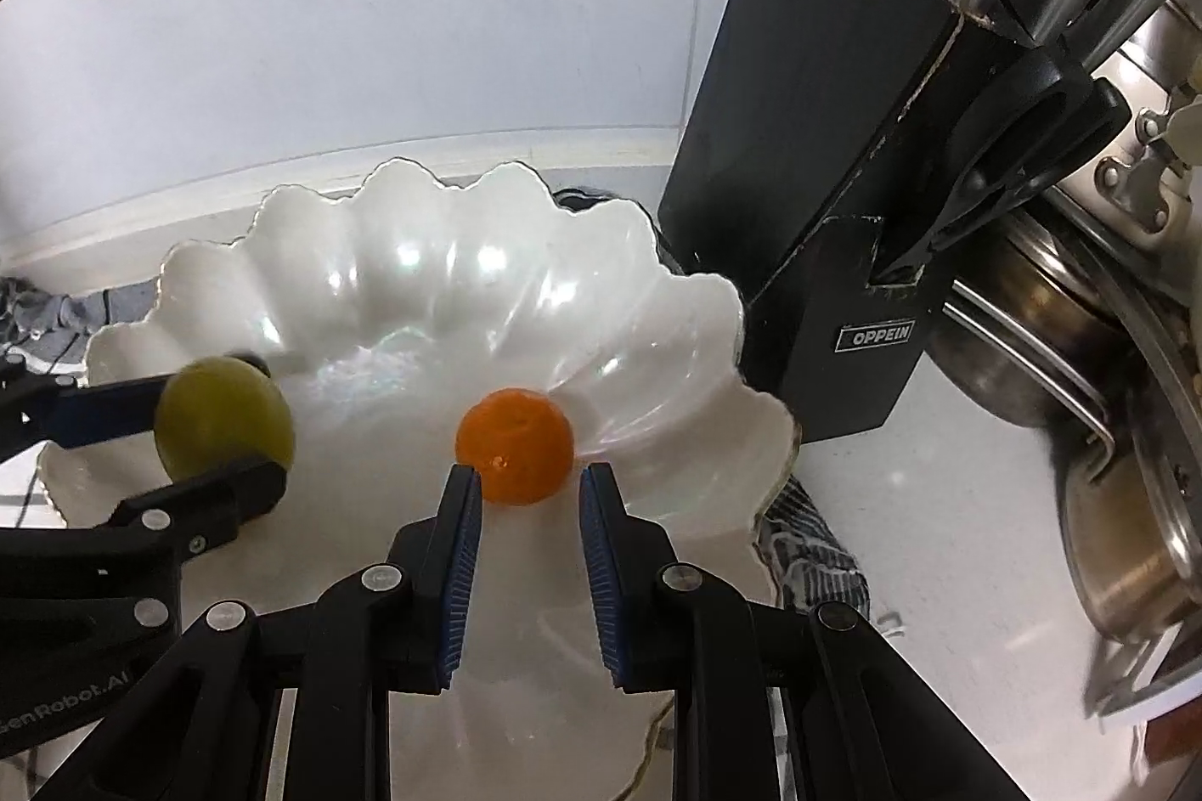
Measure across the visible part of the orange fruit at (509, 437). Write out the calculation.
Real span ≈ 4.4 cm
Edges: (483, 399), (551, 496)
Apparent span = √((551 - 483)² + (496 - 399)²) = 118 px
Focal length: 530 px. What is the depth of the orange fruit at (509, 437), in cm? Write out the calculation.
Distance = focal length × real span / apparent span = 530 × 4.4 / 118 = 19.8 cm
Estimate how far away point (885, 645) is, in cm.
5.5
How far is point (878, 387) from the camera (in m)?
0.198
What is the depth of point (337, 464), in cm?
21.5
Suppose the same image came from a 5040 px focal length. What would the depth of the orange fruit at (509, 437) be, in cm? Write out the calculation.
Distance = focal length × real span / apparent span = 5040 × 4.4 / 118 = 187.9 cm
